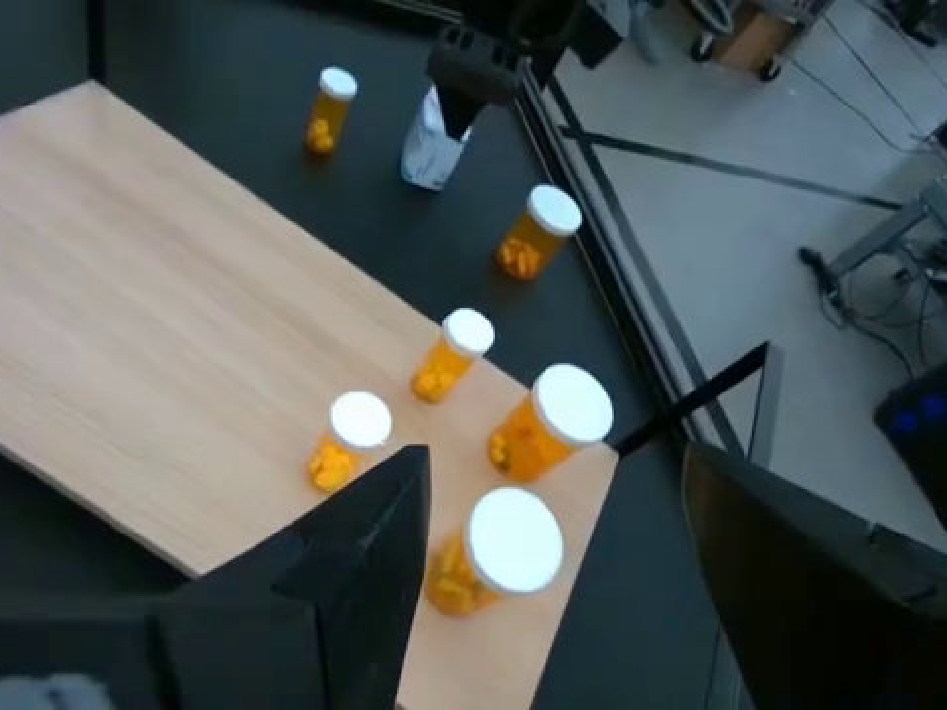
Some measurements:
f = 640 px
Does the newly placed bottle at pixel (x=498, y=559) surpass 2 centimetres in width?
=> yes
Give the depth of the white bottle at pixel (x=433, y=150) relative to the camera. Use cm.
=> 50.6 centimetres
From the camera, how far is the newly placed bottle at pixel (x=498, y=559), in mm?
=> 262 millimetres
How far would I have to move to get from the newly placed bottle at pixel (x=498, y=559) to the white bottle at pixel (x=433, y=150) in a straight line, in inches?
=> 13.8 inches
